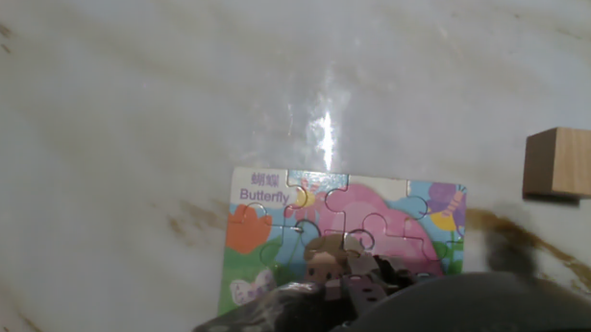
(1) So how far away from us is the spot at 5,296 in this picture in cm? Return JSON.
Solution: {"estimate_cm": 22.4}
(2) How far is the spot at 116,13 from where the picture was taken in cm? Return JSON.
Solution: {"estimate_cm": 23.8}
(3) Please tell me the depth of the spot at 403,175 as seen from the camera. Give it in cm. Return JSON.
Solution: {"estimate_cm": 22.6}
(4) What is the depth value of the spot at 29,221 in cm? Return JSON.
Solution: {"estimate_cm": 22.8}
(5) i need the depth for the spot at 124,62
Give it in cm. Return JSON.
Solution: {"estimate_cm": 23.5}
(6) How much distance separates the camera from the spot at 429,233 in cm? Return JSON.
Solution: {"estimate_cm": 22.1}
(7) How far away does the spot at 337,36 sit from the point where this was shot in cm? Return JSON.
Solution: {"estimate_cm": 23.4}
